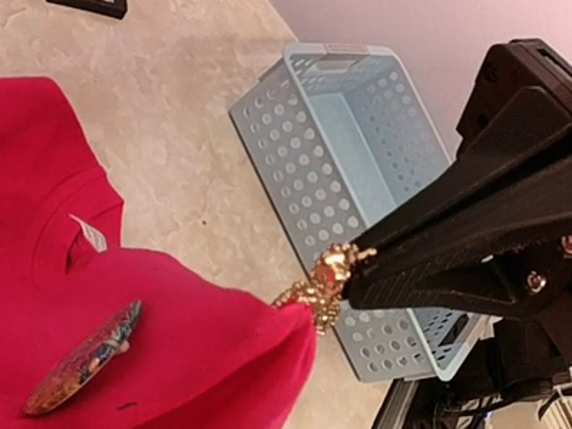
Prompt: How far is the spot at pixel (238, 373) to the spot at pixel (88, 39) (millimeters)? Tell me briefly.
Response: From the spot at pixel (238, 373) to the spot at pixel (88, 39) it is 324 millimeters.

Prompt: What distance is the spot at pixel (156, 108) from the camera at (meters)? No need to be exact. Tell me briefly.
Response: From the viewpoint of this photo, the spot at pixel (156, 108) is 0.38 meters away.

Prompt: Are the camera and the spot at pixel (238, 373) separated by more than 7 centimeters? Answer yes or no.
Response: yes

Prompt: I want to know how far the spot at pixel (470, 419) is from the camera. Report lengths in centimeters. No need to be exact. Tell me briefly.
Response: In camera coordinates, the spot at pixel (470, 419) has a depth of 53 centimeters.

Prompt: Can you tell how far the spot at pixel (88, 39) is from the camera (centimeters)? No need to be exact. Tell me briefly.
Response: The spot at pixel (88, 39) sits 35 centimeters from the camera.

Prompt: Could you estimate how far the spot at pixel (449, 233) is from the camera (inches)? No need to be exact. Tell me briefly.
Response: Looking through the camera, the spot at pixel (449, 233) is about 4 inches away.

